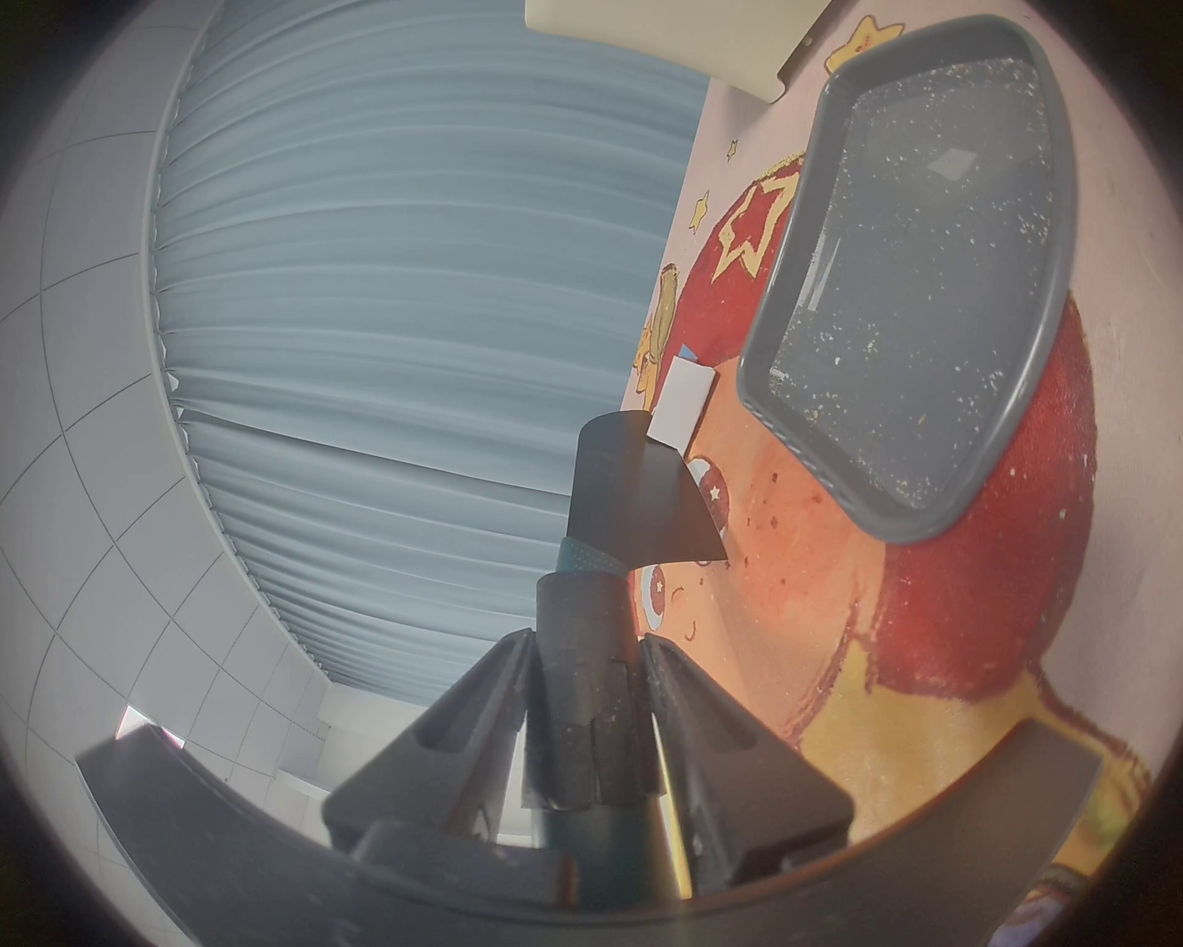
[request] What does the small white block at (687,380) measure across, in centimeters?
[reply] Best guess: 2.7cm.
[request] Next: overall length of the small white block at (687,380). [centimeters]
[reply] I'd say 5.3cm.
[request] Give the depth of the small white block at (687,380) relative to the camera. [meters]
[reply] Depth: 0.179m.
